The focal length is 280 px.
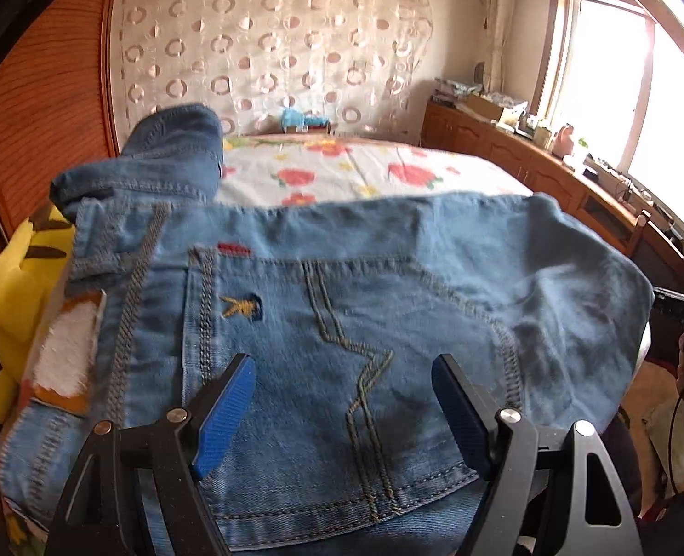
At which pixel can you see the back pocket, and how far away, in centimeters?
[332,392], 10.8 centimeters

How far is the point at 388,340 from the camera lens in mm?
131

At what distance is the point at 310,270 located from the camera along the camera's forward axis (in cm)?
16.0

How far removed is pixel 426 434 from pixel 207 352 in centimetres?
9.7

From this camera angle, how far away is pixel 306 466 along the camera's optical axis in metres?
0.083

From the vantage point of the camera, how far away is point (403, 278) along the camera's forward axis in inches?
6.45

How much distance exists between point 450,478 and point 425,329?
0.247 ft

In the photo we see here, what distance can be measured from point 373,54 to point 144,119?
1.819 meters

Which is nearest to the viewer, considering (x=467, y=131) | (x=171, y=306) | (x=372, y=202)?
(x=171, y=306)

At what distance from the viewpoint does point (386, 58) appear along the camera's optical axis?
1.505m

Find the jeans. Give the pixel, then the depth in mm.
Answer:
(350, 309), 143 mm

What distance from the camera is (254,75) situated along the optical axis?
1419mm

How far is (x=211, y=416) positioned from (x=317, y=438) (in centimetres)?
4.2

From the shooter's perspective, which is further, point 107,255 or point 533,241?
point 533,241

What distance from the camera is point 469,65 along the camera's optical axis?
5.229ft

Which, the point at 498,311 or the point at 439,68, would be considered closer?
the point at 498,311

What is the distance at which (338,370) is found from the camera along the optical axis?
11.6 cm

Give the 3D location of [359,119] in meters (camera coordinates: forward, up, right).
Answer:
(1.800, 1.129, 0.121)

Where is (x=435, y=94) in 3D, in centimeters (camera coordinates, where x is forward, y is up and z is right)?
(172.4, 137.8, 69.4)
